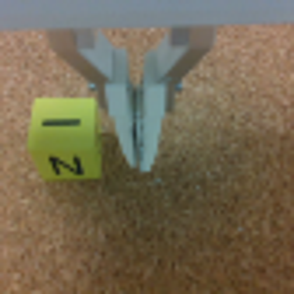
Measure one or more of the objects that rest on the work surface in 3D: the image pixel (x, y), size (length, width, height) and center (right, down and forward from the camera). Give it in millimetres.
1. yellow cube: [64, 141], [36, 33, 39], [-44, -3, 211] mm

